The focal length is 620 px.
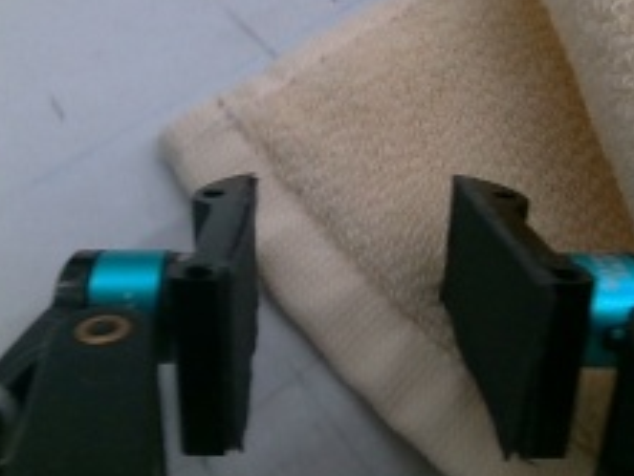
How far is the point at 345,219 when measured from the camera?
118 mm

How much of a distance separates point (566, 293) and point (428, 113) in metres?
0.056

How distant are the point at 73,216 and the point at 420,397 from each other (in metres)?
0.069

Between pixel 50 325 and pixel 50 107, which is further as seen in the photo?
pixel 50 107

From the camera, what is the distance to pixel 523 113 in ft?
0.387

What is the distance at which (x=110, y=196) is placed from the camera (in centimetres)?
11.4

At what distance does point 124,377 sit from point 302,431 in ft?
0.165

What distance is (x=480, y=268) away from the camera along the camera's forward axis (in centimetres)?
8.6

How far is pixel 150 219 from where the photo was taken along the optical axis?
0.373 feet

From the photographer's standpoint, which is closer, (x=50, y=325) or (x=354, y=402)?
(x=50, y=325)

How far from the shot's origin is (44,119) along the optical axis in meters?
0.118

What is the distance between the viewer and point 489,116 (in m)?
0.117

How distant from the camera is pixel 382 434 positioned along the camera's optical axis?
10.6 cm

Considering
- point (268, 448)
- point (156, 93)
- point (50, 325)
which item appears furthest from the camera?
point (156, 93)

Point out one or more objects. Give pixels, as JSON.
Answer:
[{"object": "towel", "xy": [578, 70]}]

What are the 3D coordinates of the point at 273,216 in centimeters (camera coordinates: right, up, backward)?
(-0.8, 0.4, -11.5)

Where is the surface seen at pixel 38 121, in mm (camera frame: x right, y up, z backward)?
(-54, 23, -118)
